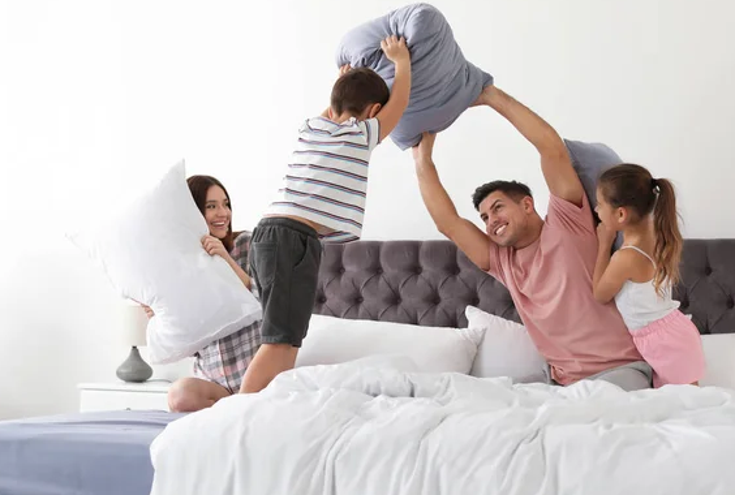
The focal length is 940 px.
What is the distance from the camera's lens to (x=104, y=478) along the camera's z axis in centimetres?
202

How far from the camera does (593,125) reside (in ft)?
12.1

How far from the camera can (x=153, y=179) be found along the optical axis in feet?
14.8

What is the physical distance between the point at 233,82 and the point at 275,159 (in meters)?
0.44

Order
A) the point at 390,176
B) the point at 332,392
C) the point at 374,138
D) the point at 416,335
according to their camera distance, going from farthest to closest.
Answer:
the point at 390,176 → the point at 416,335 → the point at 374,138 → the point at 332,392

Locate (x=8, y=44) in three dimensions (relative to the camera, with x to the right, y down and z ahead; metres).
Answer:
(-1.85, -1.05, 4.85)

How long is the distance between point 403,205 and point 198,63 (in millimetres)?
1288

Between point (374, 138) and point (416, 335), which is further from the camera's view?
point (416, 335)

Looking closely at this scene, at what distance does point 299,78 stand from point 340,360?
150 centimetres

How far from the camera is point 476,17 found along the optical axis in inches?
154

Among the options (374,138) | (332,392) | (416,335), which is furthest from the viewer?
(416,335)

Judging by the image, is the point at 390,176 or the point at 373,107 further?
the point at 390,176

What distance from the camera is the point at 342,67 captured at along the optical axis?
3.05 meters

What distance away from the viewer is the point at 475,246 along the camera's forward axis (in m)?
3.21

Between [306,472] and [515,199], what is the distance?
5.35 feet

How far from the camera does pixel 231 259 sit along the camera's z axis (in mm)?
3243

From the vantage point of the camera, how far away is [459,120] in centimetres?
394

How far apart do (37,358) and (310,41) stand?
2085 mm

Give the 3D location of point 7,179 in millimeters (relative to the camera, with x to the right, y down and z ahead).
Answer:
(-1849, -351, 4829)

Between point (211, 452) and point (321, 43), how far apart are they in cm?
274

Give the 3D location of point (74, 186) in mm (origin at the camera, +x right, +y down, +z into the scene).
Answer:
(-1462, -303, 4701)

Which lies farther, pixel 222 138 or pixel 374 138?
pixel 222 138

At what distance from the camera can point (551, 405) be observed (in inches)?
73.7
